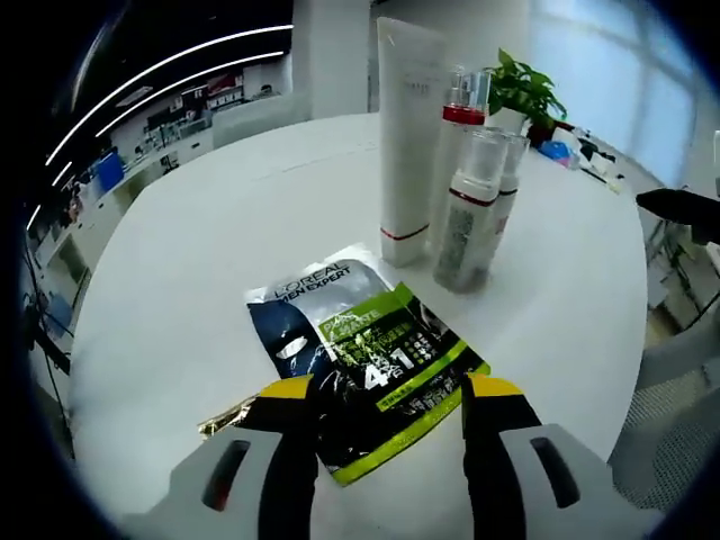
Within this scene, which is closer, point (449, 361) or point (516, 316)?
point (449, 361)

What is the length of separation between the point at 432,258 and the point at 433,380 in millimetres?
114

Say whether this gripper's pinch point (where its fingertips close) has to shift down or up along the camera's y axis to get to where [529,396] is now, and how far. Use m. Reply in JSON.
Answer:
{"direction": "down", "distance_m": 0.030}

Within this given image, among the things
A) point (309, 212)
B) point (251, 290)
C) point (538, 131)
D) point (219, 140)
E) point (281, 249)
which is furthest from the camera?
point (219, 140)

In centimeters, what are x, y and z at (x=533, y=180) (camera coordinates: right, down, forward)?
(31.6, -20.0, 39.4)

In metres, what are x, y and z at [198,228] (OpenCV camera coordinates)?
(-0.260, -0.067, 0.257)

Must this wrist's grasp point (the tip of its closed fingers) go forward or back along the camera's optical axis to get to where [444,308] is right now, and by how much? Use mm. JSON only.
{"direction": "forward", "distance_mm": 51}

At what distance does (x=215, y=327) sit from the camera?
15.5cm

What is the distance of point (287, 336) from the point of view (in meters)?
0.150

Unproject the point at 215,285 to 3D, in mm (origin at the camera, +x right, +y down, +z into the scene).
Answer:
(-160, 8, 187)

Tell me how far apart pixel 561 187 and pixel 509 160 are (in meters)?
0.436

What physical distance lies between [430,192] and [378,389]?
141 mm

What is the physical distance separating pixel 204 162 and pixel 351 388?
0.810 m

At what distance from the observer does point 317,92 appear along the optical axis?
6.135 feet

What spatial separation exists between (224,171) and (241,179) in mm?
124

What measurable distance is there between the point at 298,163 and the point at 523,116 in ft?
2.637

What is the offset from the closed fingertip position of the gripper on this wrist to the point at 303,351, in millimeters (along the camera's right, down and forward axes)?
(-49, -2, 19)

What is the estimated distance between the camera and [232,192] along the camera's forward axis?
328mm

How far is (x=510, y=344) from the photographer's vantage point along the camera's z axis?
151 millimetres

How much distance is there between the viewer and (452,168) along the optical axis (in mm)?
166

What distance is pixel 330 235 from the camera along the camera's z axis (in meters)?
0.236

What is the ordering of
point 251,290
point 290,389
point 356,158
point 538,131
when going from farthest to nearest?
1. point 538,131
2. point 356,158
3. point 251,290
4. point 290,389

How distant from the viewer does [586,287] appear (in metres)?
0.189

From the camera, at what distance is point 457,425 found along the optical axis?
0.115 metres

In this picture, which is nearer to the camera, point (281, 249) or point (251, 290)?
point (251, 290)

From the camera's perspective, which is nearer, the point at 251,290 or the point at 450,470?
the point at 450,470

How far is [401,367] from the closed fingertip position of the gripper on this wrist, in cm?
2.1
